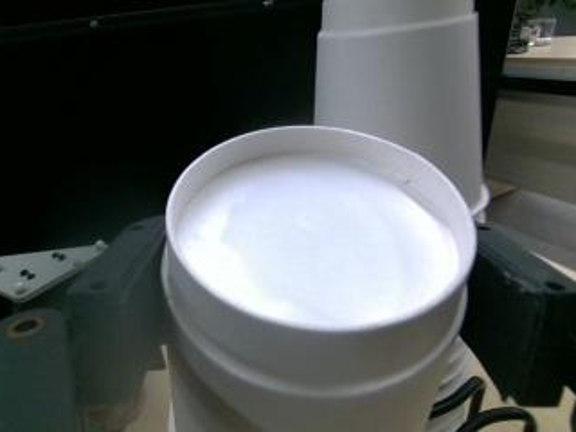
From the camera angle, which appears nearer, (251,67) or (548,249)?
(251,67)

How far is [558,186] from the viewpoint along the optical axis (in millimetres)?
1452

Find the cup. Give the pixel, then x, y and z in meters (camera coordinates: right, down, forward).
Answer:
(315, 236), at (0.006, 0.004, 0.084)

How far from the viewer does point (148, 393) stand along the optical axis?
1.299 ft

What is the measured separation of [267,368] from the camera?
6.5 cm

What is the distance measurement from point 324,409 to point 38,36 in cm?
124.7

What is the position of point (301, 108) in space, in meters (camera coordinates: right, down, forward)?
(0.046, -0.385, 1.409)

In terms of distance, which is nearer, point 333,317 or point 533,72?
point 333,317

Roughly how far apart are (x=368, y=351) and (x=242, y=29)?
1.311 metres

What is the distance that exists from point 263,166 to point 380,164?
0.030 m

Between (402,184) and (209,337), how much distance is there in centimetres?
5.8

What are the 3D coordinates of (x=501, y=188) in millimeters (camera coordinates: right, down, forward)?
(1069, -141, 2013)

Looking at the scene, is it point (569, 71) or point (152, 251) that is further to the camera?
point (569, 71)

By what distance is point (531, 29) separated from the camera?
1675 mm

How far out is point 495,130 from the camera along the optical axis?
5.267 ft

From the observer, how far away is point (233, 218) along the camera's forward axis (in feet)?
0.283

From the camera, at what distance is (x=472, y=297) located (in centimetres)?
8.8

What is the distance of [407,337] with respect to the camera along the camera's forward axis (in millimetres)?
65
